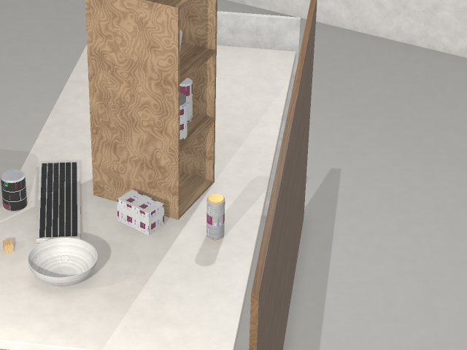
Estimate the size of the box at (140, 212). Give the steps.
Real size ≈ 15.5 cm
Edges: (117, 201), (163, 223)
Size in the image = √((163 - 117)² + (223 - 201)²) = 51 px
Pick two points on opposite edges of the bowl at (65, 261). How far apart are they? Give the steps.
Real size ≈ 19.2 cm
Edges: (28, 265), (96, 258)
Size in the image = √((96 - 28)² + (265 - 258)²) = 68 px
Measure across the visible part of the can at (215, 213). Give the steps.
Real size ≈ 13.9 cm
Edges: (215, 194), (215, 239)
Size in the image = 239 - 194 = 45 px
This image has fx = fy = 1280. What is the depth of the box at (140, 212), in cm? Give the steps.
Distance from the camera = focal length · real size / size in the image = 1280 · 15.5 / 51 = 389.0 cm
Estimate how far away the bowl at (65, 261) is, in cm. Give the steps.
Distance from the camera = focal length · real size / size in the image = 1280 · 19.2 / 68 = 361.4 cm
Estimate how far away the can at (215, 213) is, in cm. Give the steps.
Distance from the camera = focal length · real size / size in the image = 1280 · 13.9 / 45 = 395.4 cm
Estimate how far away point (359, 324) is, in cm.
468.6
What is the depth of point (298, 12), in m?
6.92
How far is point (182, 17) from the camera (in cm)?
380.4
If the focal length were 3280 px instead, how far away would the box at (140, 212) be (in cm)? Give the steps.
Distance from the camera = focal length · real size / size in the image = 3280 · 15.5 / 51 = 996.9 cm
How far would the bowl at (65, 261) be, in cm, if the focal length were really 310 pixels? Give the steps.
Distance from the camera = focal length · real size / size in the image = 310 · 19.2 / 68 = 87.5 cm
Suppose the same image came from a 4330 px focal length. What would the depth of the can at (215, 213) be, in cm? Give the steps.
Distance from the camera = focal length · real size / size in the image = 4330 · 13.9 / 45 = 1337.5 cm
